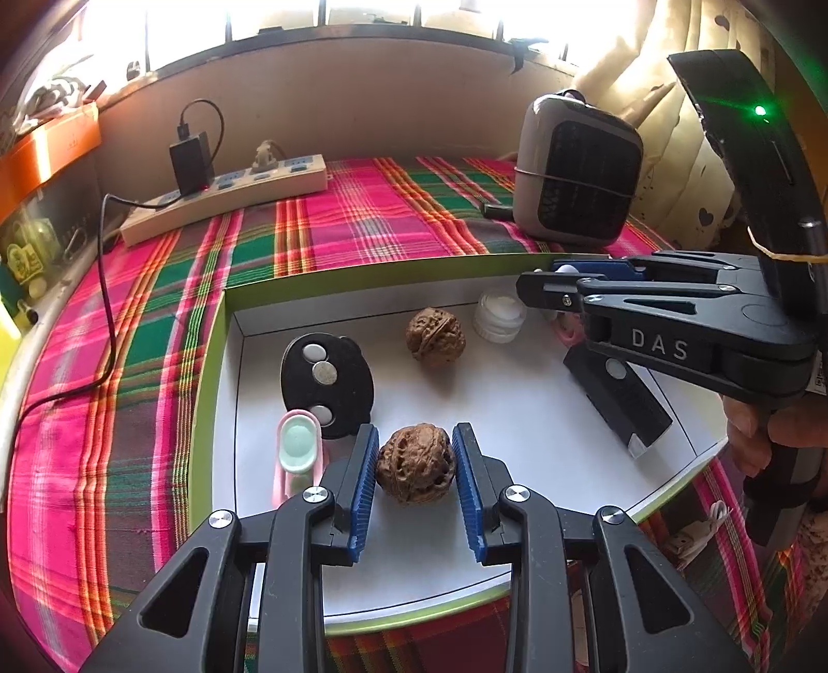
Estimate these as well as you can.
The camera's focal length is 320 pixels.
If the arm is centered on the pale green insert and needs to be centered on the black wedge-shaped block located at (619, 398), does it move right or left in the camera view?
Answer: right
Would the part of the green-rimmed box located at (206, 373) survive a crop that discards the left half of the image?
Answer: no
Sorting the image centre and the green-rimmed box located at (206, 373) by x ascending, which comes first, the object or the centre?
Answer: the object
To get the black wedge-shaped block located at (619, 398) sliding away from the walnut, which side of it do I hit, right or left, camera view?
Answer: left
